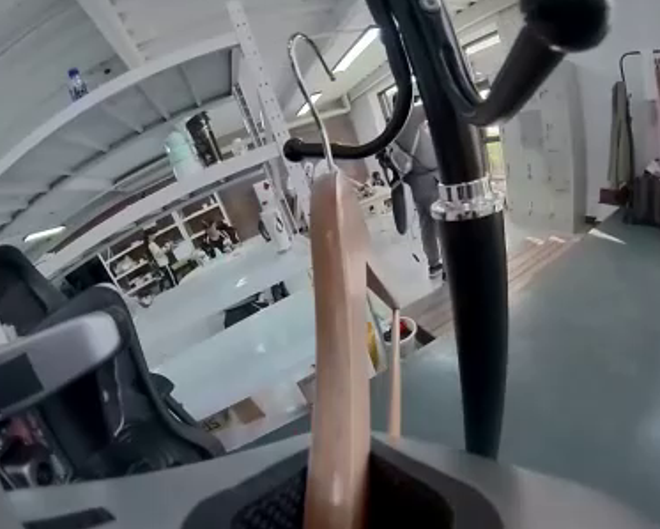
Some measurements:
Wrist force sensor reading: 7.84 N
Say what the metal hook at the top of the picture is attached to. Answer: the wooden hanger
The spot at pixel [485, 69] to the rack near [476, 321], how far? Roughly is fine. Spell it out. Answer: four hundred thirty-seven centimetres
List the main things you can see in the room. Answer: coat stand, hanger, office chairs, white tables, shelves, a standing person, ceiling lights
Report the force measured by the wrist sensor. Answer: The wrist sensor measures a force of 7.84 N.
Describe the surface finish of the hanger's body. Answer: It has a smooth, slightly shiny light brown wooden finish.
